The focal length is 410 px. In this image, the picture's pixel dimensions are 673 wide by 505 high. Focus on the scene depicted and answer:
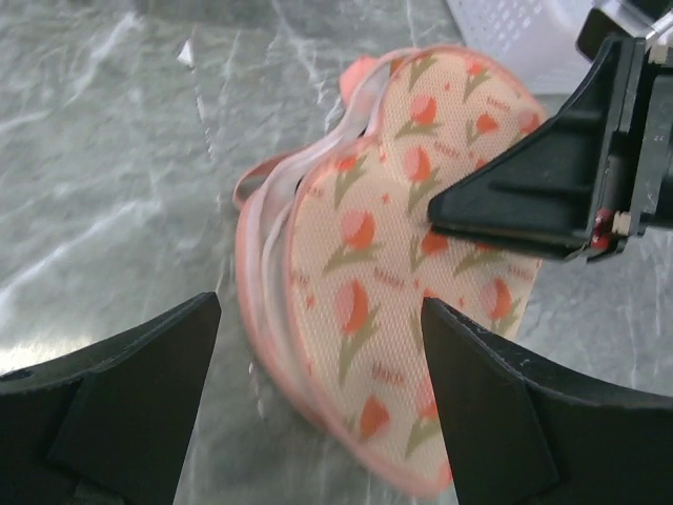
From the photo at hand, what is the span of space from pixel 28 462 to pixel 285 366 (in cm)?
14.1

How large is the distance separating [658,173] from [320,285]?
0.532 feet

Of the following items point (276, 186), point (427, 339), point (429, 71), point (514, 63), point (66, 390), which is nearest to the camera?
point (66, 390)

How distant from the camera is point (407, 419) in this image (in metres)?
0.208

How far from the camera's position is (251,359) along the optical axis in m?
0.232

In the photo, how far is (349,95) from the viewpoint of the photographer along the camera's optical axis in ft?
1.032

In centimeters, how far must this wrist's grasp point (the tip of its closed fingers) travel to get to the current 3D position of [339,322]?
5.7

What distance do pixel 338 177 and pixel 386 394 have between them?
0.121 meters

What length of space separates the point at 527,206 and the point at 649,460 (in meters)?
0.180

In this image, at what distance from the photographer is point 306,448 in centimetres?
22.9

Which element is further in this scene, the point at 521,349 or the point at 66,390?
the point at 521,349

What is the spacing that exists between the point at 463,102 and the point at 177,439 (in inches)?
11.42

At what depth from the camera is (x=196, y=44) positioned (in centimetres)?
28.0

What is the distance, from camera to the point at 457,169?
289 mm

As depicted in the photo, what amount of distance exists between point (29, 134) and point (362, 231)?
18.7cm

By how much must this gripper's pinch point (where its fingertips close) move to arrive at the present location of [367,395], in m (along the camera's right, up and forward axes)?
(0.022, -0.050, 0.051)

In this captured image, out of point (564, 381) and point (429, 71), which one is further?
point (429, 71)

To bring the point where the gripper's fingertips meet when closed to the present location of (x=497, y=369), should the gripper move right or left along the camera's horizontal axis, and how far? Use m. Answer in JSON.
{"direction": "right", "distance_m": 0.039}

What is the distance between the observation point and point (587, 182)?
20.0 cm

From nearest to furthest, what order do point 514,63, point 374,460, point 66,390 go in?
point 66,390, point 374,460, point 514,63

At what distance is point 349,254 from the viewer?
0.222 m

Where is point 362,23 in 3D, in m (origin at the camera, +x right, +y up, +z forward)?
(0.024, 0.203, 0.359)

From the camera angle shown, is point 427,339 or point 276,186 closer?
point 427,339

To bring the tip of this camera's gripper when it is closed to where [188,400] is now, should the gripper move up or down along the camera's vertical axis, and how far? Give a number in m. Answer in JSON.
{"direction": "down", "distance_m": 0.025}

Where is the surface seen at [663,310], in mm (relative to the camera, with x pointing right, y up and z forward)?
(342, -58, 424)

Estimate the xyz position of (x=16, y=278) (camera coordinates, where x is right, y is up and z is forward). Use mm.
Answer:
(-154, -11, 196)

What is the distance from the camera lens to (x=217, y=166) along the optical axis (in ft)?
0.849
